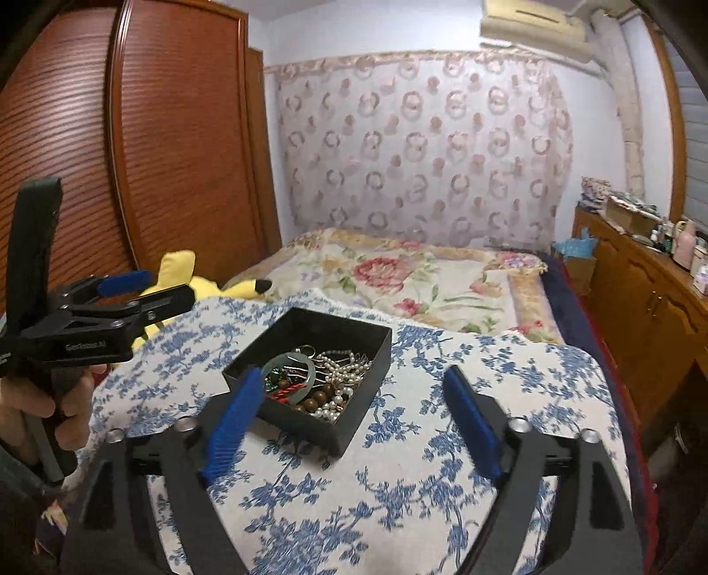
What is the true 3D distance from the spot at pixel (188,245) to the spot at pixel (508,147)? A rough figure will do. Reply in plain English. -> The 3D distance between the spot at pixel (188,245) and the spot at pixel (508,147) comes to 2.0 m.
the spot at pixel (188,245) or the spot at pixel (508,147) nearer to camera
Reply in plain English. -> When the spot at pixel (188,245) and the spot at pixel (508,147) are compared by distance to the camera, the closer is the spot at pixel (188,245).
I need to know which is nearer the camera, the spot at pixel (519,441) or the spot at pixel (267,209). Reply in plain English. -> Of the spot at pixel (267,209) and the spot at pixel (519,441), the one nearer the lens is the spot at pixel (519,441).
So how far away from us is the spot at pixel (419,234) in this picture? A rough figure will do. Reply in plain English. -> In camera coordinates, the spot at pixel (419,234) has a depth of 2.1 m.
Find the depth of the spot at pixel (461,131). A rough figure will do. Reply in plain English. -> The spot at pixel (461,131) is at a depth of 1.6 m.
